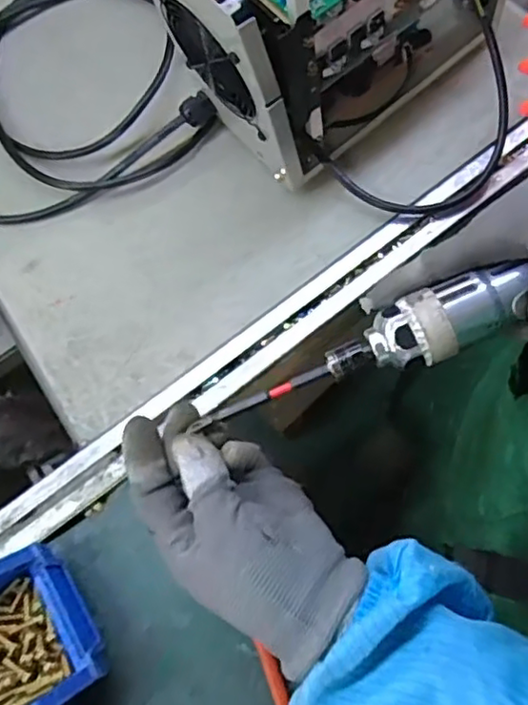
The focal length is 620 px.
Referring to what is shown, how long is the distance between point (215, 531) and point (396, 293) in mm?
158

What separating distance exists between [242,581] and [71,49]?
0.582 meters

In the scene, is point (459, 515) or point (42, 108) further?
point (42, 108)

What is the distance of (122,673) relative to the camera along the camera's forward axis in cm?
50.2

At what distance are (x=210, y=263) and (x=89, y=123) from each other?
0.203 metres

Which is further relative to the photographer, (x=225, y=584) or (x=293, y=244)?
(x=293, y=244)

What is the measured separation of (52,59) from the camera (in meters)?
0.658

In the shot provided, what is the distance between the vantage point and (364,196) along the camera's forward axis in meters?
0.550

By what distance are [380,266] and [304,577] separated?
0.303 meters

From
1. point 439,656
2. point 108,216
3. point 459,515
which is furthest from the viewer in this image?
point 108,216

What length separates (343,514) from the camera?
1166 millimetres

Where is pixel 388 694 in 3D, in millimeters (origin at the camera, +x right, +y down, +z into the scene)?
(59, 148, 310)

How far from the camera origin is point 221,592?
1.111 ft

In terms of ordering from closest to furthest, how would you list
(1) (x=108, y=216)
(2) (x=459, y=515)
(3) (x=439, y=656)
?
1. (3) (x=439, y=656)
2. (2) (x=459, y=515)
3. (1) (x=108, y=216)

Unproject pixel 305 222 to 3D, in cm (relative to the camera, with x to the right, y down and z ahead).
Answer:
(4.1, -13.0, 58.5)

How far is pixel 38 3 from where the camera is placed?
0.668 meters

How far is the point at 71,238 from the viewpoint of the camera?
0.611 meters

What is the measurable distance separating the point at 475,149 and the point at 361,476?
730 mm

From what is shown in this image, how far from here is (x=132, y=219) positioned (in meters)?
0.601

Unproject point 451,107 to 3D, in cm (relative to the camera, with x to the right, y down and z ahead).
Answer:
(19.0, -25.1, 57.4)

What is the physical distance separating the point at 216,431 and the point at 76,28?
20.61 inches

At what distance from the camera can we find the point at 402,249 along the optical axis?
56.0 cm

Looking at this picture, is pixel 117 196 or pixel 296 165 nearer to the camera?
pixel 296 165
